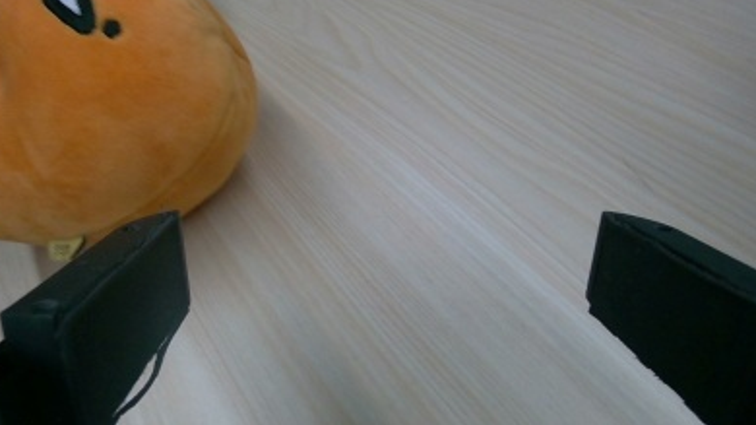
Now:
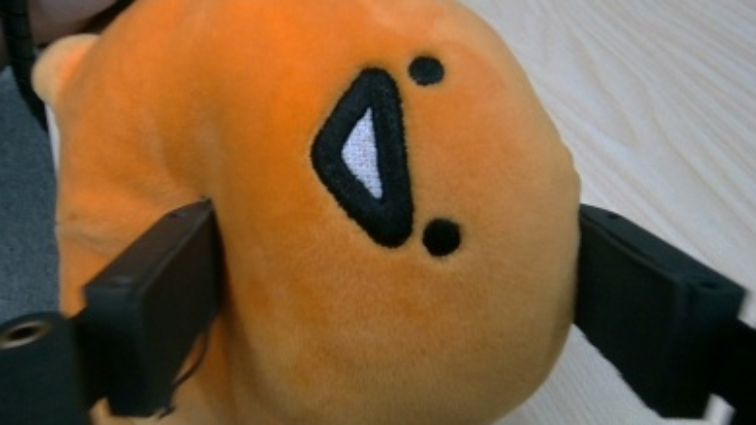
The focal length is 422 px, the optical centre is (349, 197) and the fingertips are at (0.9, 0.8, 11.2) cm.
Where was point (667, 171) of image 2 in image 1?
[379, 80]
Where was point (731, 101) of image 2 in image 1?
[421, 38]
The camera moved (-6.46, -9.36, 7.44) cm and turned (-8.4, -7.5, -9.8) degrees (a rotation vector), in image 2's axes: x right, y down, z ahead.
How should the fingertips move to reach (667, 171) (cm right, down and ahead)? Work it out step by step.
Same point in image 1: (379, 80)
Lens distortion: small
With the camera's turn undone = (379, 80) rotated by (8.4, 7.5, 9.8) degrees = (465, 19)
Disparity in x = 465 - 667 = -202 px
Pixels from centre = 465 - 349 = 116 px
Depth = (focal length × move right - pixels from centre × move ahead) / disparity = (422 × (-6.46) - 116 × 7.44) / (-202) = (-2726.12 - 863.04) / (-202) = -3589.16 / (-202) = 17.8 cm
Right of the camera ≈ 13.6 cm
Down from the camera ≈ -1.1 cm
Offset = (right, down, depth) - fingertips = (13.6, -1.1, 17.8) - (0.9, 0.8, 11.2) = (12.7, -1.9, 6.6) cm
Would closing now pinch that exact spot? no
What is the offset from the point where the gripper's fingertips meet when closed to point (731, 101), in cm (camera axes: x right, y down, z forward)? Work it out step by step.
Same point in image 1: (421, 38)
Lens distortion: small
With the camera's turn undone = (421, 38) rotated by (8.4, 7.5, 9.8) degrees = (521, -23)
Disparity in x = 521 - 731 = -210 px
Pixels from centre = 521 - 349 = 172 px
Depth = (focal length × move right - pixels from centre × move ahead) / disparity = (422 × (-6.46) - 172 × 7.44) / (-210) = (-2726.12 - 1279.68) / (-210) = -4005.8 / (-210) = 19.1 cm
Right of the camera ≈ 17.5 cm
Down from the camera ≈ -4.4 cm
Offset = (right, down, depth) - fingertips = (17.5, -4.4, 19.1) - (0.9, 0.8, 11.2) = (16.6, -5.2, 7.9) cm
Would closing now pinch that exact spot? no
